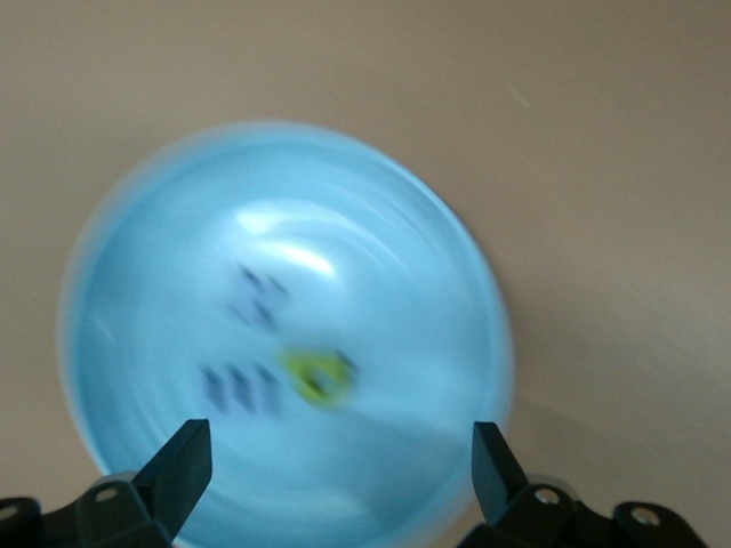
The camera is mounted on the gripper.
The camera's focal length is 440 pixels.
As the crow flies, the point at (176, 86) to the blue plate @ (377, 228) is 123 millimetres.
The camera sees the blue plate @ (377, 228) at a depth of 199 millimetres.
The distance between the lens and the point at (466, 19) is 200 millimetres.
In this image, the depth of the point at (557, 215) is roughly 201 millimetres.
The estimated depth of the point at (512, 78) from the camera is 200 millimetres.
